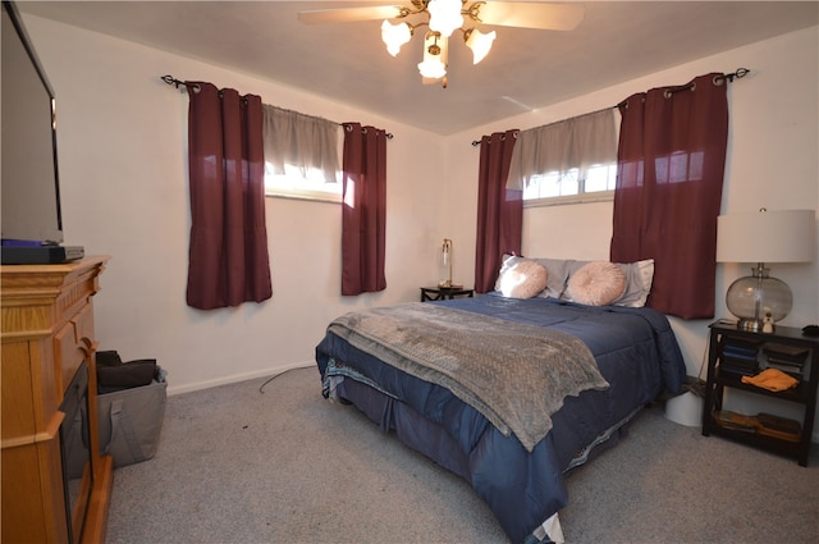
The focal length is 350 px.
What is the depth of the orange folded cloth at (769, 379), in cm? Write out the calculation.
Edges: (743, 375), (791, 389)
Actual size ≈ 27.2 cm
Size in pixels = √((791 − 743)² + (389 − 375)²) = 50 px
Depth = focal length × actual size ÷ size in pixels = 350 × 27.2 ÷ 50 = 190.4 cm
